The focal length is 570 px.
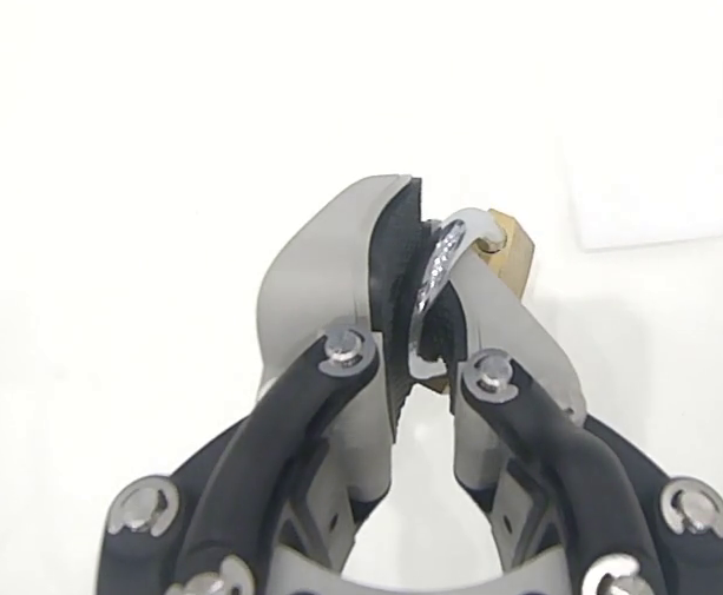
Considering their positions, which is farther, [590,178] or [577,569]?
[590,178]

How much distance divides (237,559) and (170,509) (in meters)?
0.015

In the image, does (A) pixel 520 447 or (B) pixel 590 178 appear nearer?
(A) pixel 520 447

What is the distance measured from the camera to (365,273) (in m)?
0.099

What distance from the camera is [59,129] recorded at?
0.233m

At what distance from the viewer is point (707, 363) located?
16.7 cm

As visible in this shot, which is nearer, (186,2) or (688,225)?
(688,225)

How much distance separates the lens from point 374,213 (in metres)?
0.107

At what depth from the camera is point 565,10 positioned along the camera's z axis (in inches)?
7.05

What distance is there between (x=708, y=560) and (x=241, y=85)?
203mm

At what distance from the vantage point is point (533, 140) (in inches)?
7.16

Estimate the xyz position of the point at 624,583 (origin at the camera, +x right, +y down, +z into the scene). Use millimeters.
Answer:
(29, 32, 62)

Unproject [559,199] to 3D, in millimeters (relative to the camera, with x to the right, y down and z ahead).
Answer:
(66, -32, 179)

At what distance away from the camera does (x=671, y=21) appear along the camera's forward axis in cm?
16.9

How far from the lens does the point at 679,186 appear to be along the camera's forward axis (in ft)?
0.554

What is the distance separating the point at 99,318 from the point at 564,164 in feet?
0.587

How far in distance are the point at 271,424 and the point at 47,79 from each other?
0.221 meters

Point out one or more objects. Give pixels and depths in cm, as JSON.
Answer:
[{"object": "silver shackle", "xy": [440, 268], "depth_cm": 11.1}]
